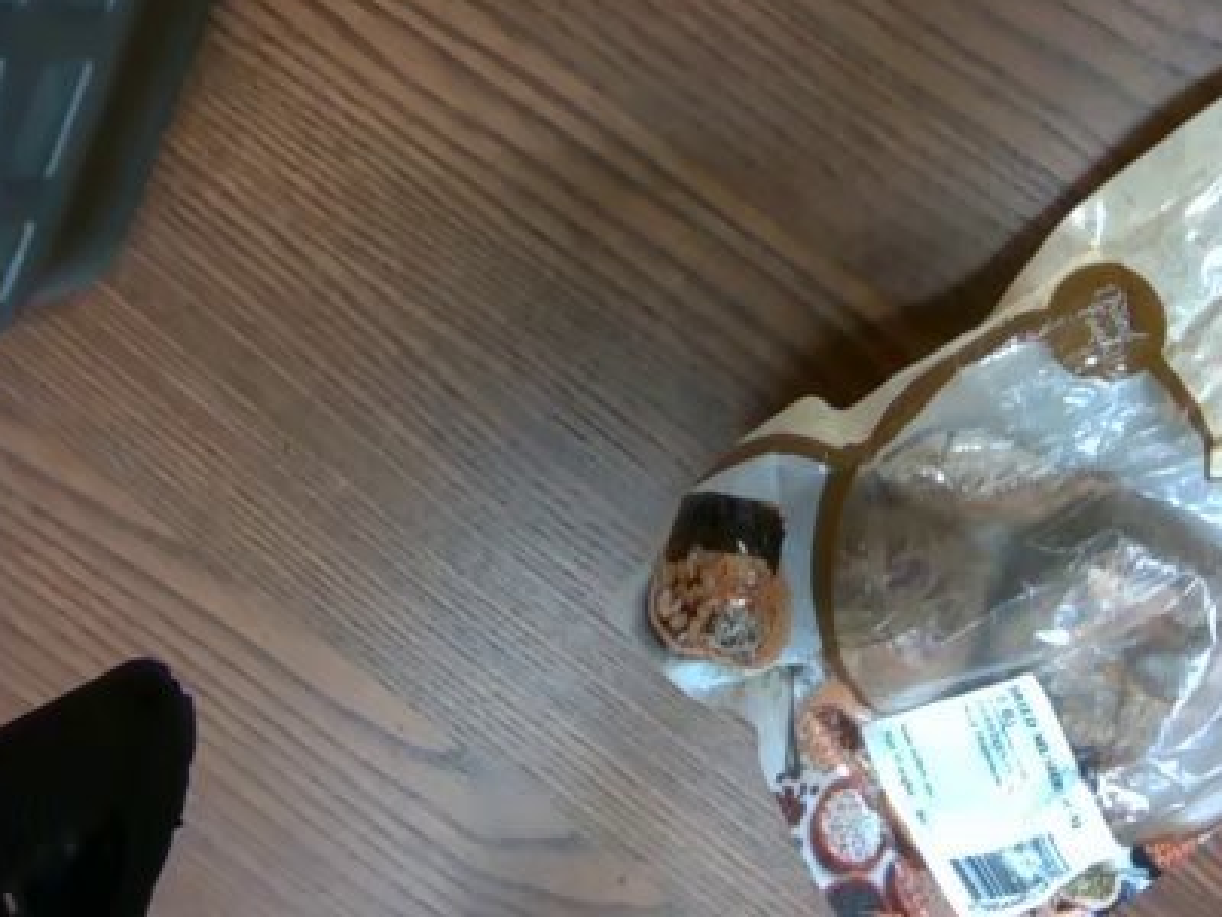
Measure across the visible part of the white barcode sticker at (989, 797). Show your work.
True size ≈ 3.7 cm
Edges: (916, 833), (1069, 758)
Size in pixels = √((1069 − 916)² + (833 − 758)²) = 170 px
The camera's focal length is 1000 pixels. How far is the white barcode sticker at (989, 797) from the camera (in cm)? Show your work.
Distance from the camera = focal length × true size / size in pixels = 1000 × 3.7 / 170 = 21.8 cm
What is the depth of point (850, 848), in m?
0.221
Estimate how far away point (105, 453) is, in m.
0.270
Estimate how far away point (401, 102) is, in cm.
23.3
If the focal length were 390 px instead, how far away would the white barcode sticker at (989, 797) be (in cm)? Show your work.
Distance from the camera = focal length × true size / size in pixels = 390 × 3.7 / 170 = 8.5 cm
